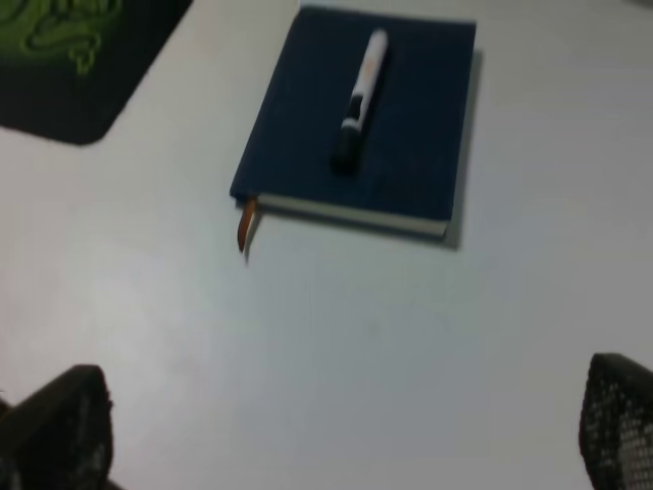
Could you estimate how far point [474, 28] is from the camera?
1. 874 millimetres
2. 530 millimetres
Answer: 2
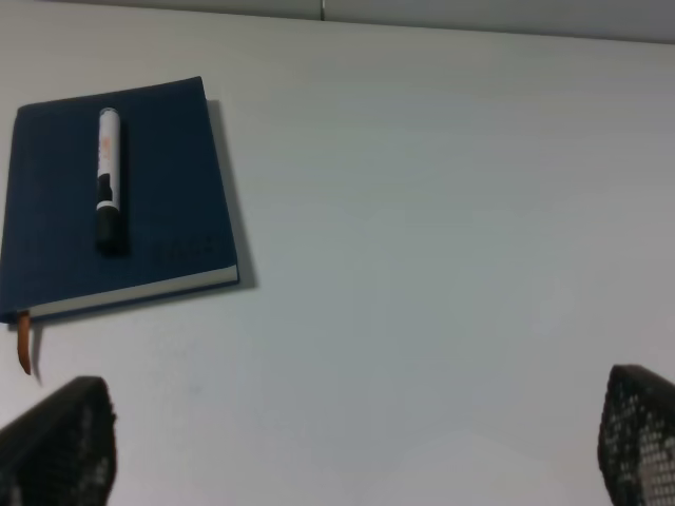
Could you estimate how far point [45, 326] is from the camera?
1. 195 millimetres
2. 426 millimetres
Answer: 2
